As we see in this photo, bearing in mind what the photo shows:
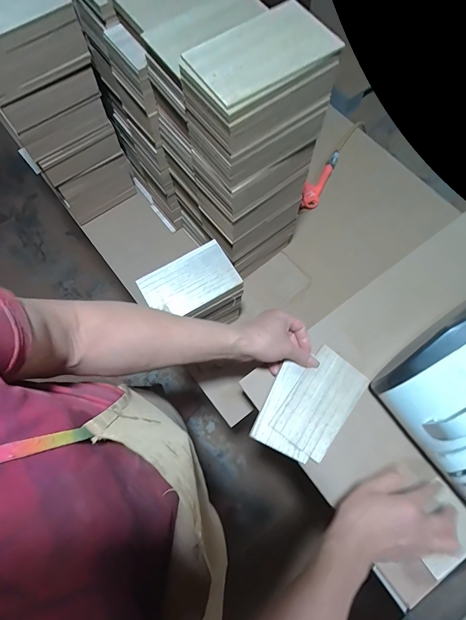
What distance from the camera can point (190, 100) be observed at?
433mm

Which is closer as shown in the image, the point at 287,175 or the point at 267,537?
the point at 287,175

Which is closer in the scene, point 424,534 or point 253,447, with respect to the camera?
point 424,534

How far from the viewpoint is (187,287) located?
0.576 m

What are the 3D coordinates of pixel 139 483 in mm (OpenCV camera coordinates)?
(-82, 154, 279)

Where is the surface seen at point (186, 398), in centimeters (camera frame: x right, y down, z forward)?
(-19.0, 36.1, 131.6)

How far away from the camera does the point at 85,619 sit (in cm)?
16.4

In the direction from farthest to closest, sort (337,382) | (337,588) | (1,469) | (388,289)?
(388,289)
(337,382)
(337,588)
(1,469)

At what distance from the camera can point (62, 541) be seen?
16.8 centimetres

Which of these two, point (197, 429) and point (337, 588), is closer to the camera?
point (337, 588)

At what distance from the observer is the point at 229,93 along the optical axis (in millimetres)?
380

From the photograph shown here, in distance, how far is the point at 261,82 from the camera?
38.8 cm

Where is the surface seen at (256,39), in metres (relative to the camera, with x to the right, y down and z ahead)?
(0.027, -0.316, 0.416)

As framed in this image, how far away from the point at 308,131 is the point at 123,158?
0.463 meters

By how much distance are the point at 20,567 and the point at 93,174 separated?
0.765 m

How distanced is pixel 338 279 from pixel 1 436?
701 millimetres

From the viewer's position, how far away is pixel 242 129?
0.403m

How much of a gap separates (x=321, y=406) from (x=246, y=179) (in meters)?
0.359

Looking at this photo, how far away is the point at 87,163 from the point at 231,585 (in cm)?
128.7

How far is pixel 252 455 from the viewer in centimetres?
128.5

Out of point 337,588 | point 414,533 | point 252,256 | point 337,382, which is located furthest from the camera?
point 252,256

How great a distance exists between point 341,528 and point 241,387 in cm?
31.4

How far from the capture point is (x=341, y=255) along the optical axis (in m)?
0.777
